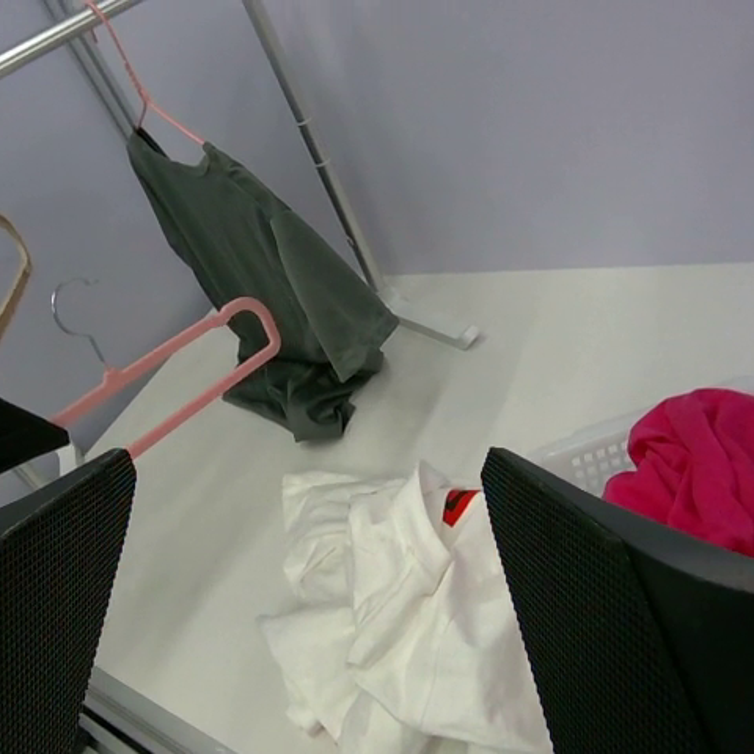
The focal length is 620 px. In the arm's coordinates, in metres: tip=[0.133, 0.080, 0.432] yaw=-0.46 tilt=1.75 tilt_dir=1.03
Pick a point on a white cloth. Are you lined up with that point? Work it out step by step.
White cloth: pixel (401, 652)
Spot straight below the gripper: below the picture
Gap right in the picture ≈ -0.068 m
Gap up in the picture ≈ 0.124 m
Picture right, in the arm's axes = (cos(yaw), sin(yaw)) = (cos(-0.46), sin(-0.46)) = (0.896, -0.444)
Picture up, in the arm's axes = (-sin(yaw), cos(yaw)) = (0.444, 0.896)
Move = gap right · picture right + gap up · picture up = -0.068 · (0.896, -0.444) + 0.124 · (0.444, 0.896) = (-0.006, 0.141) m
New position = tip + move = (0.133, 0.080) + (-0.006, 0.141) = (0.127, 0.221) m
Distance to move = √((-0.006)² + 0.141²) = 0.141 m
Lined up (within 0.02 m)? 0.141 ≥ 0.02, so no
